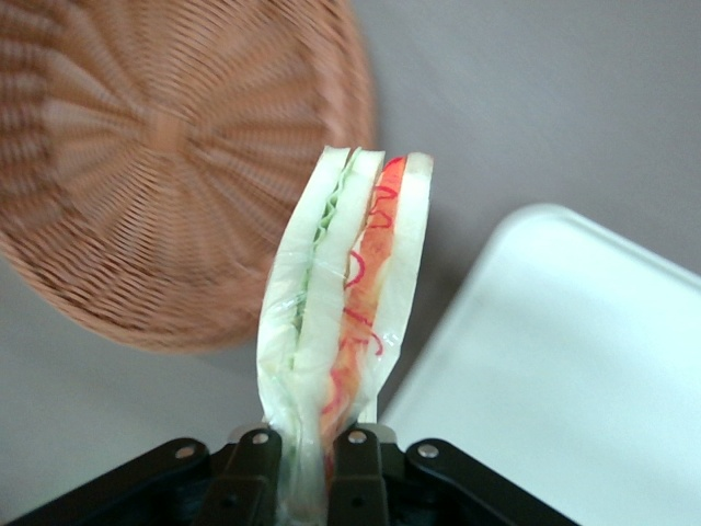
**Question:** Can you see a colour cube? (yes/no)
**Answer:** No

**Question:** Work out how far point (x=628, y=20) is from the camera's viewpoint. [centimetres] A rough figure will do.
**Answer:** 24

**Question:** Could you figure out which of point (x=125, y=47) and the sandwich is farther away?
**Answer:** point (x=125, y=47)

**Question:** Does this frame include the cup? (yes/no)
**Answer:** No

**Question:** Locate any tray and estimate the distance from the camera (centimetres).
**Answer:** (x=570, y=372), 29 centimetres

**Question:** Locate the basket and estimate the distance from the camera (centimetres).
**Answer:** (x=164, y=176), 31 centimetres

